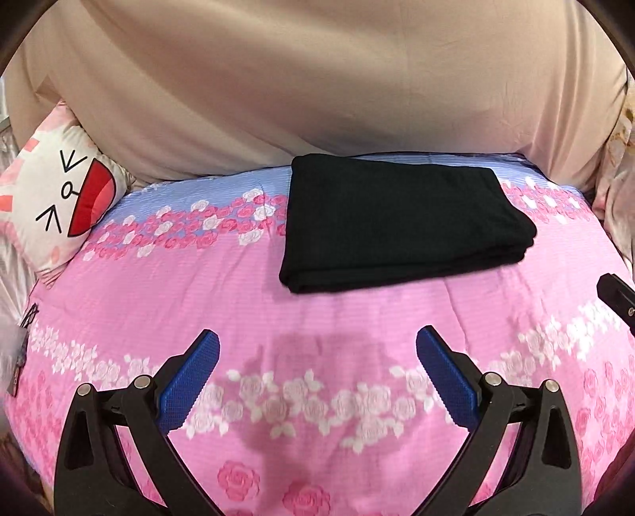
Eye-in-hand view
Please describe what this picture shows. The picture shows a robotic gripper with two blue-padded fingers facing a bed, on which a dark piece of fabric rests near a beige headboard and a cushion with a cartoon face.
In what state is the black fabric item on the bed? Folded and lying flat
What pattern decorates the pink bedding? The pink bedding is decorated with a pattern of white and pink roses.
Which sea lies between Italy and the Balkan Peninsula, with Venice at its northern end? The Adriatic Sea lies between Italy and the Balkan Peninsula.
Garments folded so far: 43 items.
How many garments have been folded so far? 43 items
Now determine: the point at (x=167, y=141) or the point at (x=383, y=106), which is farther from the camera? The point at (x=167, y=141).
